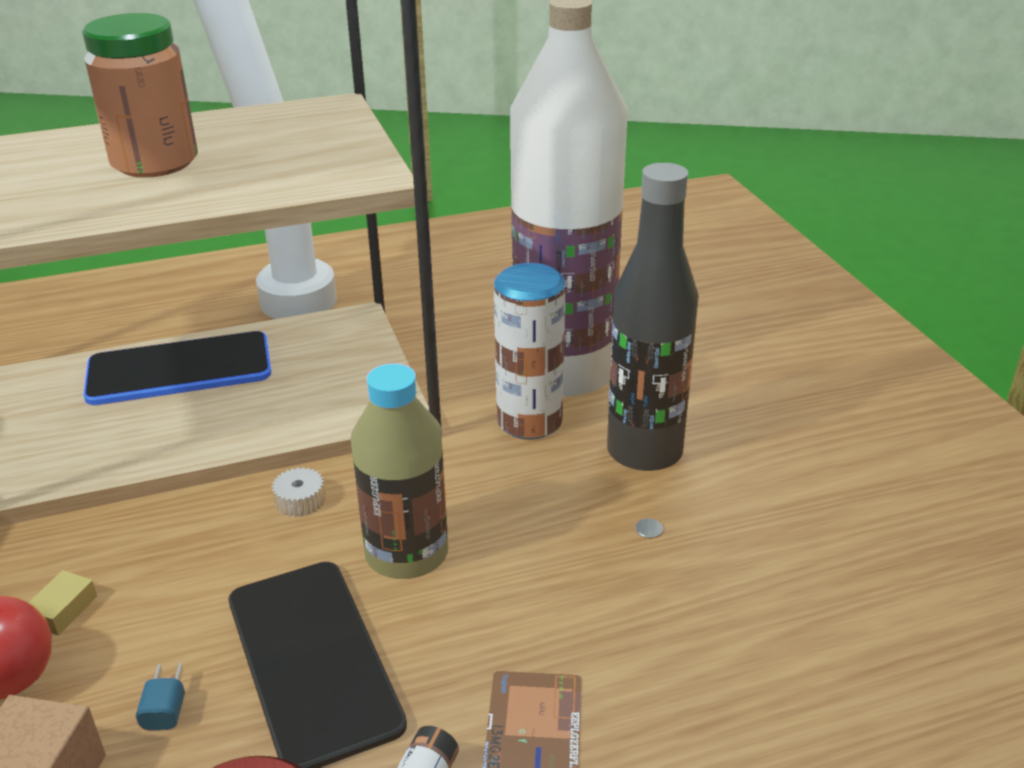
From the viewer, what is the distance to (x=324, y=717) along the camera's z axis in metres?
0.63

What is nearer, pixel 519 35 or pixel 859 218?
pixel 859 218

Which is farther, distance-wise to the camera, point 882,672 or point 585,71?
point 585,71

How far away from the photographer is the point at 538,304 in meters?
0.79

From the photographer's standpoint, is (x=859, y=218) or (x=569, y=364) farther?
(x=859, y=218)

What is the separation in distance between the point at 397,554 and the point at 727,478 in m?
0.26

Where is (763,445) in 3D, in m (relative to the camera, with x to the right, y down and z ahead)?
(0.197, 0.048, 0.850)

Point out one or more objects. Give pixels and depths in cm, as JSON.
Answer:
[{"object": "block", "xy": [64, 600], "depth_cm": 69.9}, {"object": "phone", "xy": [315, 667], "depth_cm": 66.0}]

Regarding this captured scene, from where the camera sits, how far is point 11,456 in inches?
32.54

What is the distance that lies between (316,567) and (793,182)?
9.137 feet

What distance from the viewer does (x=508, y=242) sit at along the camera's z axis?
1.14 meters

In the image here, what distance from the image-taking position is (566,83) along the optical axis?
30.43 inches

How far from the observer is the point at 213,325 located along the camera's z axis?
3.311ft

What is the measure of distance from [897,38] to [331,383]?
302.5 centimetres

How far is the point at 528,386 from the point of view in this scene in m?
0.83

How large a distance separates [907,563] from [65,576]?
567mm

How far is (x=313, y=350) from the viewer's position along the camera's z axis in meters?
0.94

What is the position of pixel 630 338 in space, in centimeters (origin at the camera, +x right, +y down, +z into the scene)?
(8.4, -3.2, 76.6)
